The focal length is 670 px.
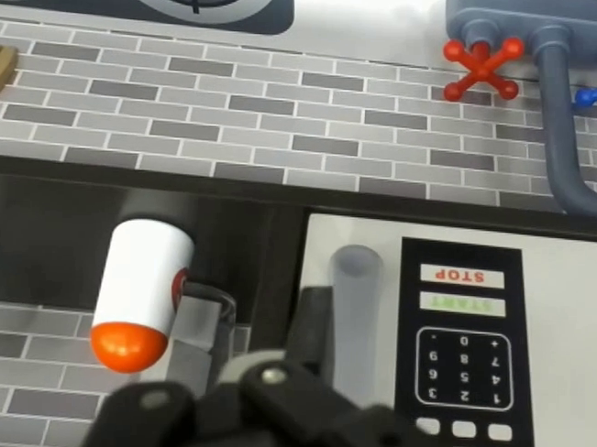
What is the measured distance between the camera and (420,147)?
0.43 m

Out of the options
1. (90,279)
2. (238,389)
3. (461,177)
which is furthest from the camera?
(461,177)

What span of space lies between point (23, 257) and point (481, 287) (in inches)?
8.12

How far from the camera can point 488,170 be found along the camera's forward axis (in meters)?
0.42

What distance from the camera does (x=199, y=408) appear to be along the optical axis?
11.7cm

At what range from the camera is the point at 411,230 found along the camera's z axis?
10.22 inches

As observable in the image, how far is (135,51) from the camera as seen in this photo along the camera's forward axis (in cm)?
47.5

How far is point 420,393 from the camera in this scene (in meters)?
0.23

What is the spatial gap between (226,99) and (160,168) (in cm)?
6.7

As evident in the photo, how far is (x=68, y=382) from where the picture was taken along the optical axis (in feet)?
1.15

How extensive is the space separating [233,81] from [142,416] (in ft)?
1.23

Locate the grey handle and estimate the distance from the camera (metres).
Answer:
(357, 310), 0.221 metres

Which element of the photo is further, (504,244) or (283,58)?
(283,58)

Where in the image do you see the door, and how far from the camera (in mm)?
(572,336), 236 mm

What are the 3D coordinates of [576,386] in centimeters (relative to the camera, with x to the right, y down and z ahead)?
(9.8, 5.8, 22.7)

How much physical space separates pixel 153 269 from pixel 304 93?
0.22 metres

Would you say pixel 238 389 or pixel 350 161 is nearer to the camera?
pixel 238 389

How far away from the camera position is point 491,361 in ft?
0.76

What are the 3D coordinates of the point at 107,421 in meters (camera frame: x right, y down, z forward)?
(-0.028, 0.030, 0.107)
